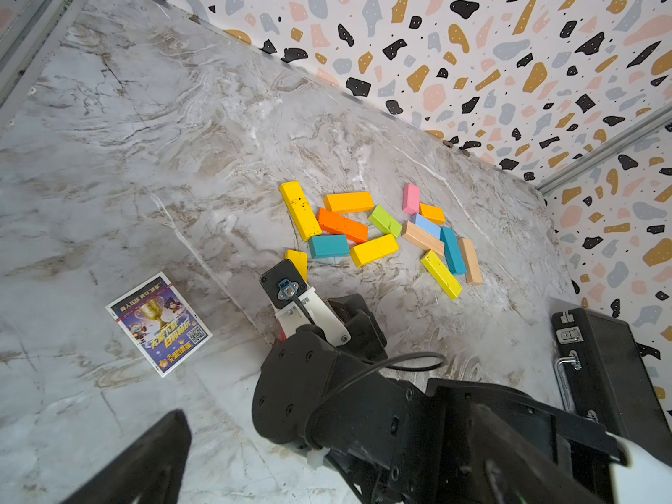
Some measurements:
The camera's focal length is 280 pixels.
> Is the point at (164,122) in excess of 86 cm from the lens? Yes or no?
No
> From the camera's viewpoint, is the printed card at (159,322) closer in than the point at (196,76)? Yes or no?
Yes
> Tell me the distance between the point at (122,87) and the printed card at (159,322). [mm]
320 mm
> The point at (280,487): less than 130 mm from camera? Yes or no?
No
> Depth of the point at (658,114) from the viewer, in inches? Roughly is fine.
27 in
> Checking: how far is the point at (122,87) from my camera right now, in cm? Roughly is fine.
39 cm
